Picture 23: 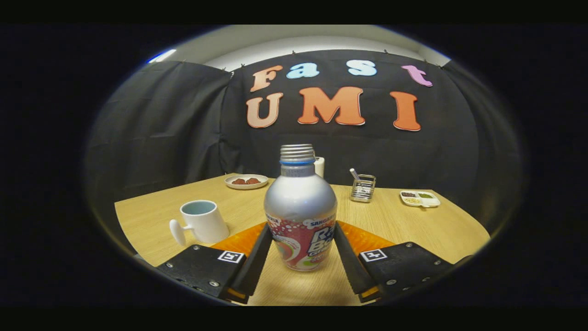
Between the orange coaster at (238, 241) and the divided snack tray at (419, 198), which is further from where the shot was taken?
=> the divided snack tray
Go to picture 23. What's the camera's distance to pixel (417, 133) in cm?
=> 60.8 centimetres
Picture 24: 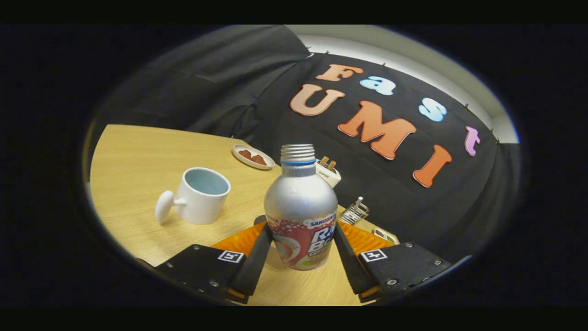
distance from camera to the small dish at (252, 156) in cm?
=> 69.1 centimetres
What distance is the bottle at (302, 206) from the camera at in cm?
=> 10.3 centimetres
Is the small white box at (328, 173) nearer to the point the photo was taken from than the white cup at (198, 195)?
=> no
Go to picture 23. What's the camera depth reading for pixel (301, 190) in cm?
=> 10.8 centimetres
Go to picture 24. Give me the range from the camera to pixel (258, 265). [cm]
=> 8.8 centimetres
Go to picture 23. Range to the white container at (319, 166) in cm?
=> 52.4 centimetres
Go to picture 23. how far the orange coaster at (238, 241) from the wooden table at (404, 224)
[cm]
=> 43.1 centimetres
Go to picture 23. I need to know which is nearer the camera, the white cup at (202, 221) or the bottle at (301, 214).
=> the bottle
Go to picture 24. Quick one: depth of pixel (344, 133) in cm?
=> 77.1 centimetres
